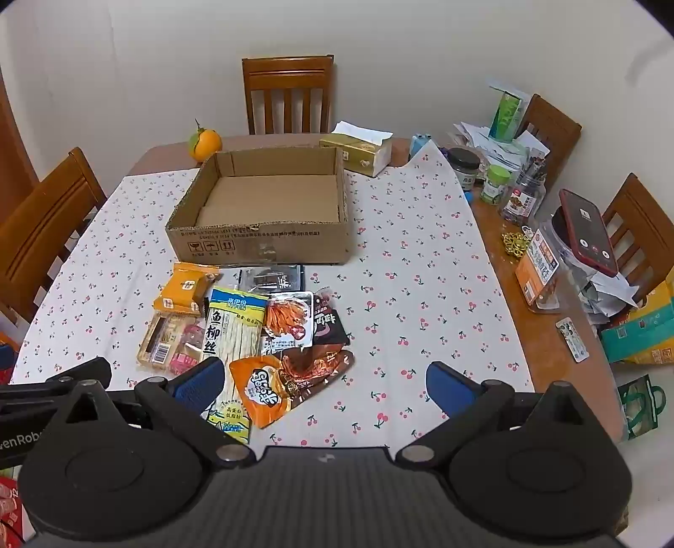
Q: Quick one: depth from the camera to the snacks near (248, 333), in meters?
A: 0.345 metres
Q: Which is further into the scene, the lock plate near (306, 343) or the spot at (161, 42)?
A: I'd need a view that shows the lock plate, and this one doesn't.
